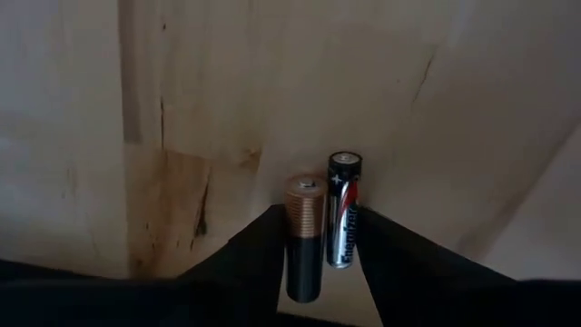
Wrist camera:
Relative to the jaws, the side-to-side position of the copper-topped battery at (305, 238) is 0.6 cm left.
